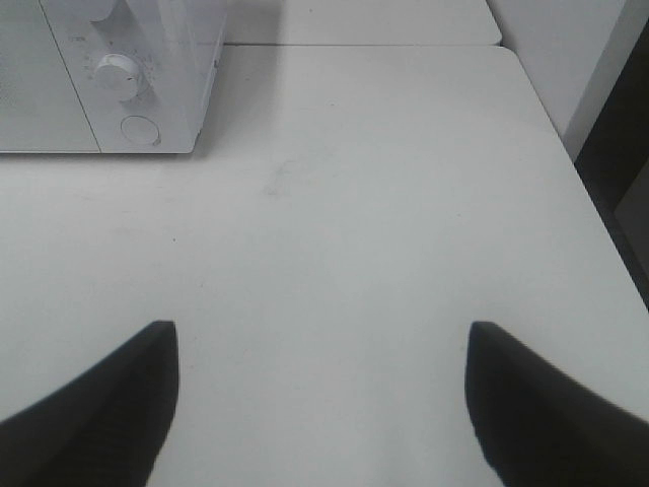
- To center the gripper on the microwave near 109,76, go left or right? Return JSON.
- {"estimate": "left"}
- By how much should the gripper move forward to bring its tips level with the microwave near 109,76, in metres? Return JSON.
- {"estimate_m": 0.352}
